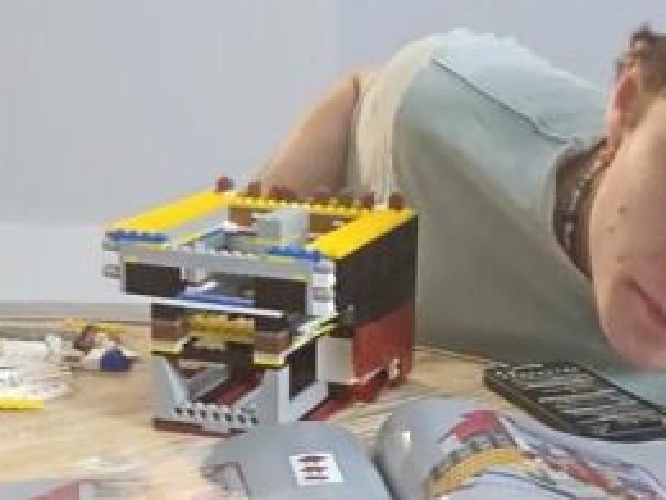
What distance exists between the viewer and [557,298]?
3.55 ft

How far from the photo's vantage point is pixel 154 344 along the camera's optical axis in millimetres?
899

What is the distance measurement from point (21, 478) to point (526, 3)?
1.93 metres

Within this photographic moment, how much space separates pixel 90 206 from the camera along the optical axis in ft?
8.42

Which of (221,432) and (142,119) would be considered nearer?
(221,432)

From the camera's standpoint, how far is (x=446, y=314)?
117 centimetres

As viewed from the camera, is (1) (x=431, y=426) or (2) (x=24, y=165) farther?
(2) (x=24, y=165)

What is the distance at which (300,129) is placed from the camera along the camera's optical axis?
4.65 ft

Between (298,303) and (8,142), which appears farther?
(8,142)

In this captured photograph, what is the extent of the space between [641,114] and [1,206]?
200cm

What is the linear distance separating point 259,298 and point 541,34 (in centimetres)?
184

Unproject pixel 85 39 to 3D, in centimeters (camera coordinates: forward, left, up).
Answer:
(249, 41, 35)

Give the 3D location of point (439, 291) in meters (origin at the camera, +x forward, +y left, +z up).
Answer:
(1.19, -0.09, -0.03)

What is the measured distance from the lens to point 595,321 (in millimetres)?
1035

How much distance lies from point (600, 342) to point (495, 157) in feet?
0.64

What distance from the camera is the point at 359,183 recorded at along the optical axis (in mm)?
1331

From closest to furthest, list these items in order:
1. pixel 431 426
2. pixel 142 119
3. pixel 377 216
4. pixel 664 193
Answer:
pixel 664 193 < pixel 431 426 < pixel 377 216 < pixel 142 119

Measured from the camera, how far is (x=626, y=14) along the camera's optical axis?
2.61 m

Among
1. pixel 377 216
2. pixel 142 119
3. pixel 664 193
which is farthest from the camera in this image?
pixel 142 119

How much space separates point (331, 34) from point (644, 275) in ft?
6.19

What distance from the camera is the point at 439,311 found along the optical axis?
1.18m

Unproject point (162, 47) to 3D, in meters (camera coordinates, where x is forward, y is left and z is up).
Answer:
(2.50, 0.28, 0.34)

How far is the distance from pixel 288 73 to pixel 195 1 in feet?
0.63
